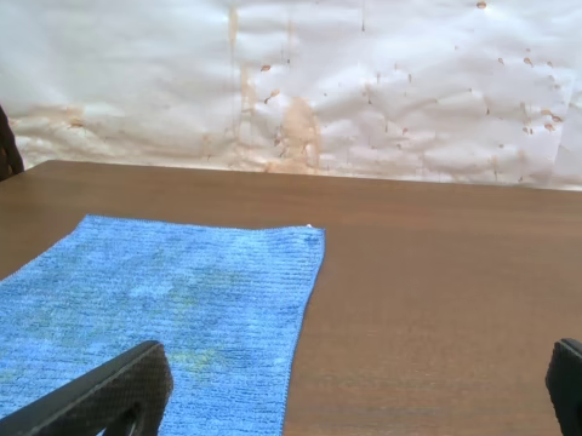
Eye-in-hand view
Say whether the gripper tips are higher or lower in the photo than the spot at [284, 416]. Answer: higher
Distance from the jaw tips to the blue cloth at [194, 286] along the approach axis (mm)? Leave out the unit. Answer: 230
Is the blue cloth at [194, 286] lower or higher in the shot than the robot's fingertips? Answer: higher
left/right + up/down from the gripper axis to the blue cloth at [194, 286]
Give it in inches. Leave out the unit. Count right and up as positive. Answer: -7, -6
